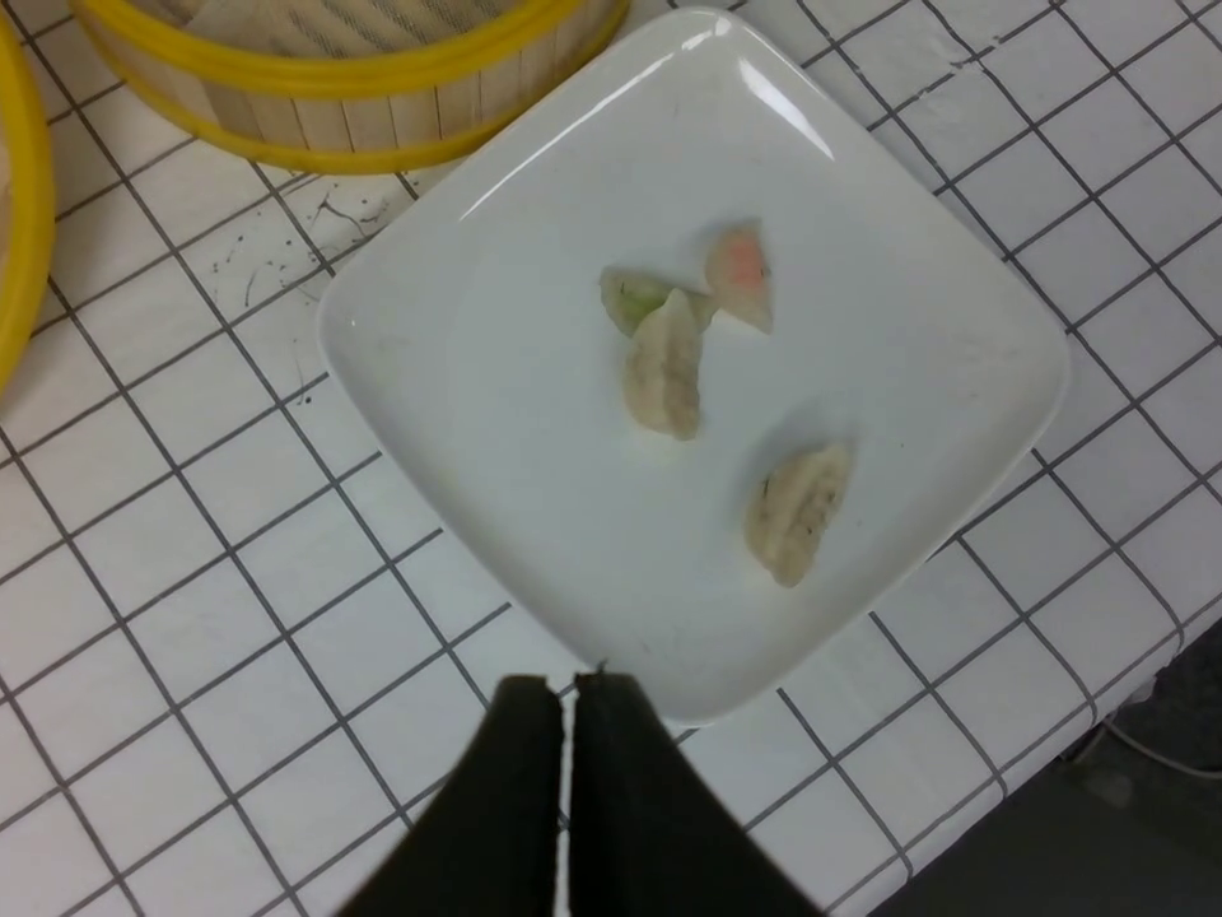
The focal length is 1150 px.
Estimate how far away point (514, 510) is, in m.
0.444
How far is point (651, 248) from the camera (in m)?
0.471
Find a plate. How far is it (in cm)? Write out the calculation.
Position in the image: (689, 138)
Endpoints: (493, 141), (896, 581)
Size in pixels = √((896 - 493)² + (581 - 141)²) = 597 px
Real size ≈ 23.5 cm
Distance = focal length × real size / size in pixels = 1150 × 23.5 / 597 = 45.3 cm
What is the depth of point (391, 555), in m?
0.444
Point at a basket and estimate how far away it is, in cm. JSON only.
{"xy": [390, 110], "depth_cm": 43.6}
